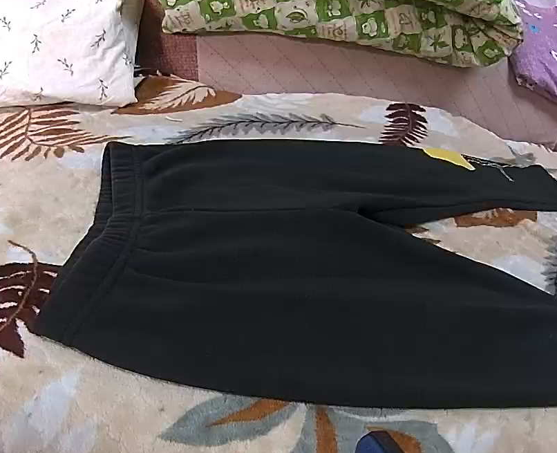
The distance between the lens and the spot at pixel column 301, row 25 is 50.5 cm.
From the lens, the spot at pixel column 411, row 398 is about 22.0 cm away.
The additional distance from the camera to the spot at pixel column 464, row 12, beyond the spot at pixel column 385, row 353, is 22.7 cm.
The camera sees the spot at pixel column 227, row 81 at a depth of 58.5 cm.
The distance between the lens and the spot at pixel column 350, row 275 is 27.7 cm.
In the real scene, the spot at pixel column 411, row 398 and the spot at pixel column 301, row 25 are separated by 45.3 cm, point to point.
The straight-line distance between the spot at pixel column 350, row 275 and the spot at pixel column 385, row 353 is 6.0 cm.
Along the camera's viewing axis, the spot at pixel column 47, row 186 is 33.4 cm out.
